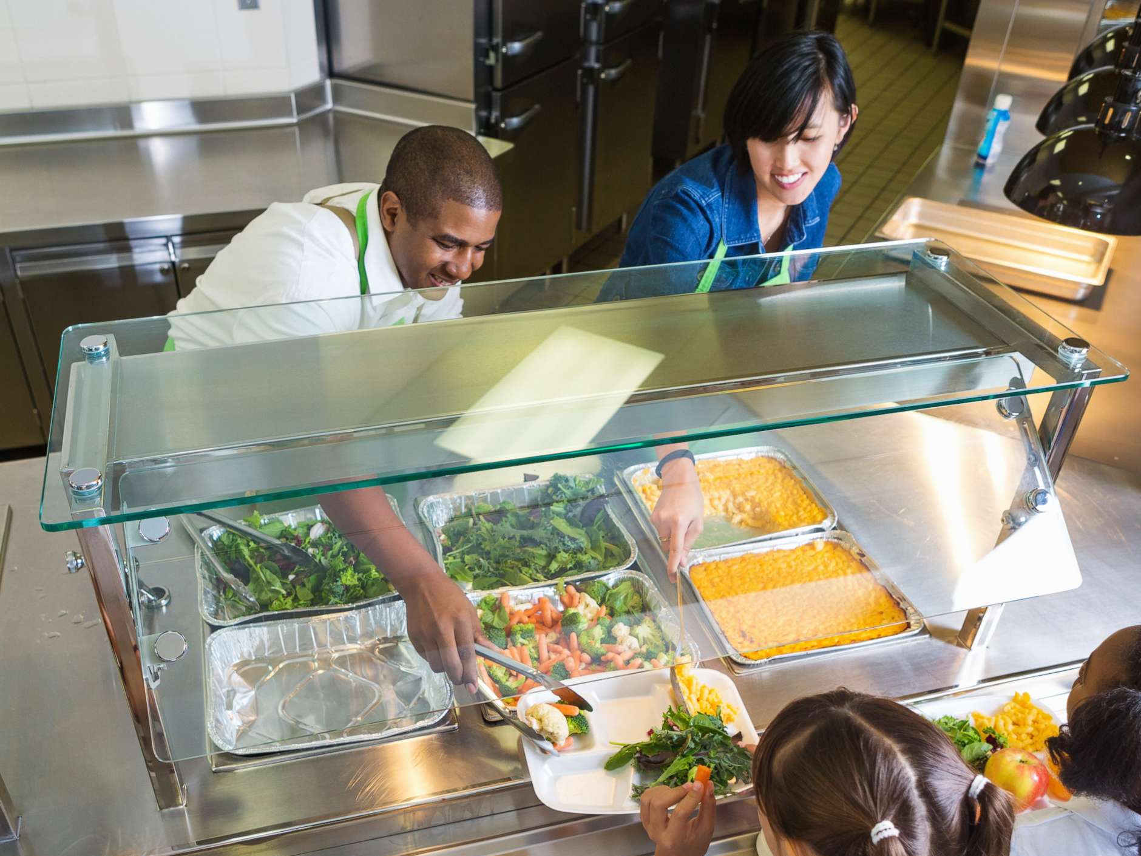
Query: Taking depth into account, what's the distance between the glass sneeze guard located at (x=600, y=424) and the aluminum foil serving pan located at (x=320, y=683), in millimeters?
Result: 442 millimeters.
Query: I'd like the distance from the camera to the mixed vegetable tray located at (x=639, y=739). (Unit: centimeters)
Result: 155.0 centimeters.
